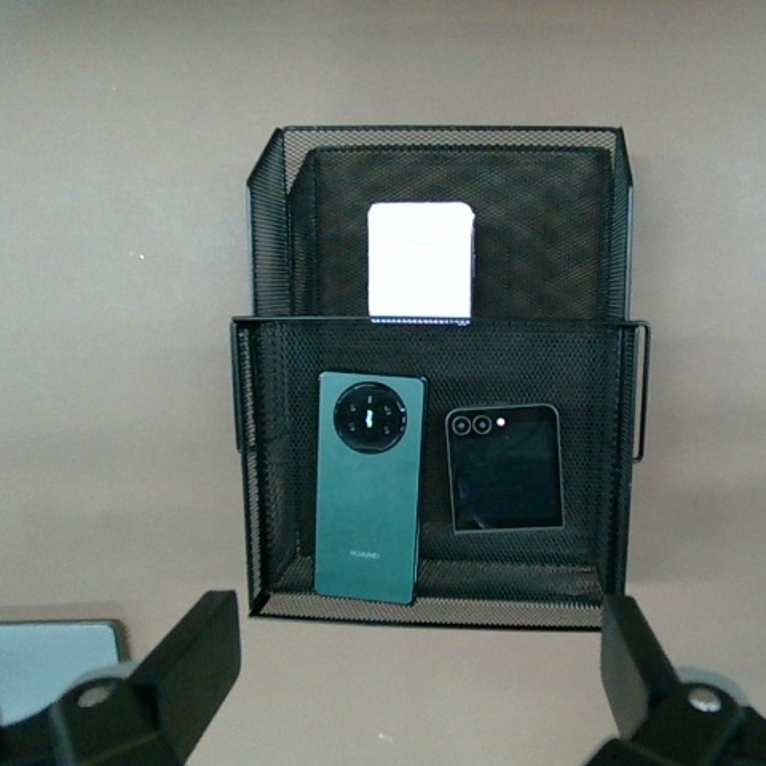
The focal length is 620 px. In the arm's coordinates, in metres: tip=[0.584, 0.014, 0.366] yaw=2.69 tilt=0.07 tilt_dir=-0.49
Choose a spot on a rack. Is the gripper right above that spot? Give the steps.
Rack: at (439, 326)
Going straight down, the gripper lands at: (471, 437)
Offset right in the picture: about -0.020 m
Offset up in the picture: about 0.070 m
Picture right, in the arm's axes = (cos(yaw), sin(yaw)) = (cos(2.69), sin(2.69)) = (-0.900, 0.436)
Picture up, in the arm's axes = (-sin(yaw), cos(yaw)) = (-0.436, -0.900)
Move = offset right * picture right + offset up * picture up = -0.020 * (-0.900, 0.436) + 0.070 * (-0.436, -0.900) = (-0.013, -0.072) m
New position = tip + move = (0.584, 0.014) + (-0.013, -0.072) = (0.571, -0.058) m
Distance to move = sqrt((-0.013)^2 + (-0.072)^2) = 0.073 m
Lined up (within 0.02 m)? 0.073 >= 0.02, so no
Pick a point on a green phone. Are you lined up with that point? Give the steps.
Green phone: at (367, 485)
Going straight down, the gripper lands at: (471, 437)
Offset right in the picture: about -0.067 m
Offset up in the picture: about -0.033 m
Picture right, in the arm's axes = (cos(yaw), sin(yaw)) = (cos(2.69), sin(2.69)) = (-0.900, 0.436)
Picture up, in the arm's axes = (-sin(yaw), cos(yaw)) = (-0.436, -0.900)
Move = offset right * picture right + offset up * picture up = -0.067 * (-0.900, 0.436) + (-0.033) * (-0.436, -0.900) = (0.075, 0.000) m
New position = tip + move = (0.584, 0.014) + (0.075, 0.000) = (0.659, 0.014) m
Distance to move = sqrt(0.075^2 + 0.000^2) = 0.075 m
Lined up (within 0.02 m)? 0.075 >= 0.02, so no
